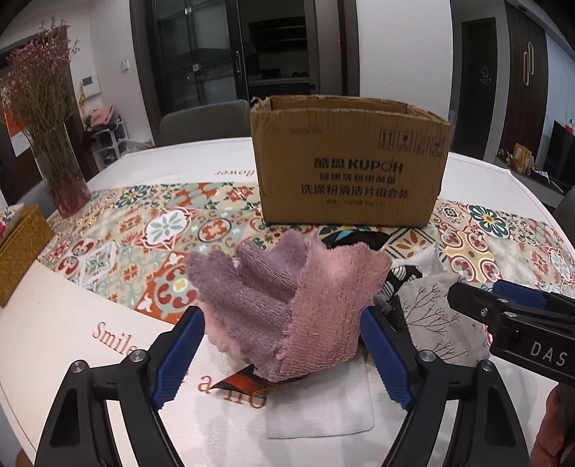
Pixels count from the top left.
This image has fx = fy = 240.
1. What is the depth value of pixel <371, 171>?
~24.9 cm.
2. What is the depth value of the cardboard box near <351, 167>?
~24.9 cm.
3. What is the depth value of pixel <168, 208>?
~37.7 cm.
4. What is the depth value of the patterned runner near <163, 224>?
~34.4 cm.
5. What is the depth value of pixel <196, 320>?
~9.8 cm.
6. What is the depth value of pixel <331, 391>?
~15.0 cm.
7. Pixel <191, 124> — depth?
~71.0 cm.
8. Compared with pixel <280, 306>, is pixel <380, 322> closer to the camera? (yes/no)
Yes.
